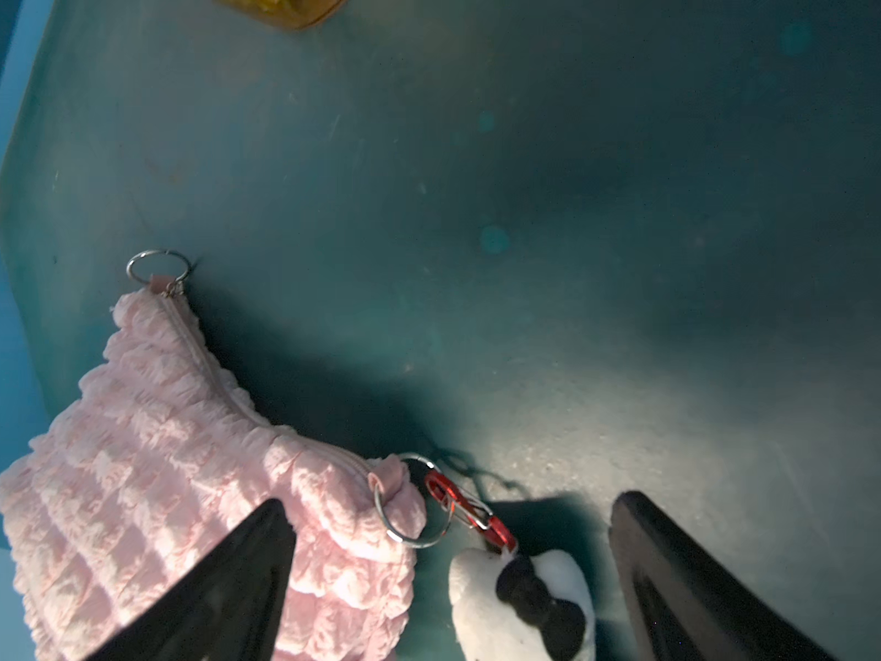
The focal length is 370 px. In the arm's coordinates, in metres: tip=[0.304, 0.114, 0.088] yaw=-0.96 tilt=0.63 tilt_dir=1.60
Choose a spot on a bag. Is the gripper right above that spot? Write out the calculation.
Bag: pixel (169, 469)
Going straight down, the gripper lands at: (536, 417)
Error right in the picture ≈ -0.174 m
Error up in the picture ≈ -0.039 m
Picture right, in the arm's axes = (cos(yaw), sin(yaw)) = (cos(-0.96), sin(-0.96)) = (0.574, -0.819)
Picture up, in the arm's axes = (-sin(yaw), cos(yaw)) = (0.819, 0.574)
Move = error right * picture right + error up * picture up = -0.174 * (0.574, -0.819) + (-0.039) * (0.819, 0.574) = (-0.132, 0.120) m
Goal = tip + move = (0.304, 0.114) + (-0.132, 0.120) = (0.172, 0.234) m
Distance to move = sqrt((-0.132)^2 + 0.120^2) = 0.178 m
Lined up (within 0.02 m)? 0.178 >= 0.02, so no
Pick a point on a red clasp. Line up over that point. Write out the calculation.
Red clasp: pixel (467, 513)
Going straight down, the gripper lands at: (536, 417)
Error right in the picture ≈ -0.028 m
Error up in the picture ≈ -0.045 m
Picture right, in the arm's axes = (cos(yaw), sin(yaw)) = (cos(-0.96), sin(-0.96)) = (0.574, -0.819)
Picture up, in the arm's axes = (-sin(yaw), cos(yaw)) = (0.819, 0.574)
Move = error right * picture right + error up * picture up = -0.028 * (0.574, -0.819) + (-0.045) * (0.819, 0.574) = (-0.053, -0.003) m
Goal = tip + move = (0.304, 0.114) + (-0.053, -0.003) = (0.251, 0.111) m
Distance to move = sqrt((-0.053)^2 + (-0.003)^2) = 0.053 m
Lined up before moving (within 0.02 m)? 0.053 >= 0.02, so no
